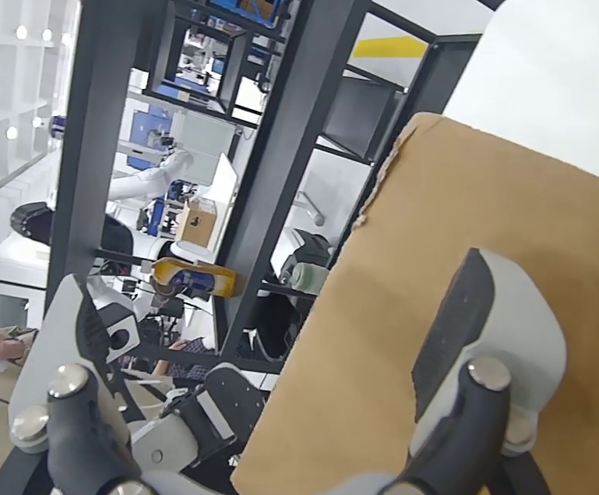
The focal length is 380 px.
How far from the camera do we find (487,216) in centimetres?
11.6

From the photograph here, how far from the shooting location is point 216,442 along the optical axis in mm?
275

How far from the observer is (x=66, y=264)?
0.562 meters

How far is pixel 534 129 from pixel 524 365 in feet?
1.153

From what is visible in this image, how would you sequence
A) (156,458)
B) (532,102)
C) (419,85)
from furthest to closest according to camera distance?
1. (419,85)
2. (532,102)
3. (156,458)

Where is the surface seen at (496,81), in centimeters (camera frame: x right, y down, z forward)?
(21.4, -17.8, 40.5)

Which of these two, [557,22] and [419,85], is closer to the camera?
[557,22]

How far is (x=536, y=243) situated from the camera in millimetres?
110

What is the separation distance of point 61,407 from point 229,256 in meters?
0.846

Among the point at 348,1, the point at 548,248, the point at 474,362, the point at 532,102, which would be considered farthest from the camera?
the point at 348,1

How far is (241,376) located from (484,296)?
0.713 feet

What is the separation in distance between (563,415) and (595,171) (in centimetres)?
25.9

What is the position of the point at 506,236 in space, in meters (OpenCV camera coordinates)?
(0.061, -0.002, 0.113)

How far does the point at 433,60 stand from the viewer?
86.3 centimetres

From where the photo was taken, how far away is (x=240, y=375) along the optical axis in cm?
27.0

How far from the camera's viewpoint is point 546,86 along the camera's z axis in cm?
34.7

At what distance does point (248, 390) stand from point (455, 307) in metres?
0.208

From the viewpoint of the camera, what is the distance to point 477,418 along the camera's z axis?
70 mm

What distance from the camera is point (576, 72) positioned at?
321 millimetres

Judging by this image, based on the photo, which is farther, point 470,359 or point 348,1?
point 348,1

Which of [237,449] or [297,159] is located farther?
[297,159]

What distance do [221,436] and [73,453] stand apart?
235 mm

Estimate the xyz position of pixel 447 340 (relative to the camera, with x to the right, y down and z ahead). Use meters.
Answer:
(0.035, 0.023, 0.091)
